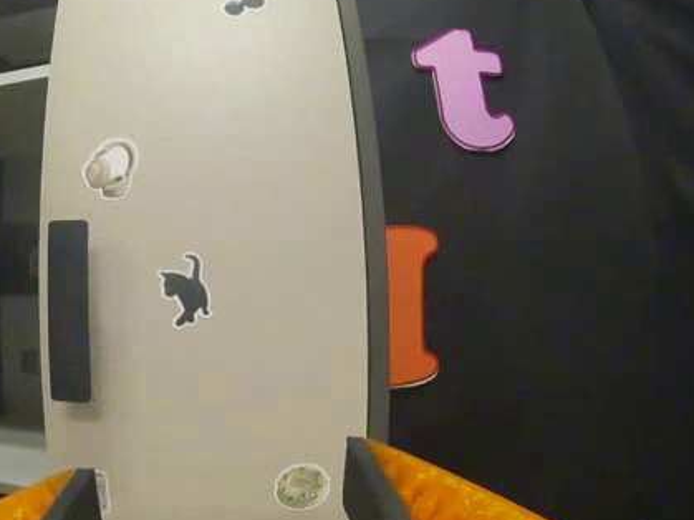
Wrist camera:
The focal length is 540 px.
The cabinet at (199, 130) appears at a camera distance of 0.426 m.
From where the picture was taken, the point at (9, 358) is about 0.729 m away.
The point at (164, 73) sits 0.429 m from the camera.
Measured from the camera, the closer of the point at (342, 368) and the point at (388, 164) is the point at (342, 368).
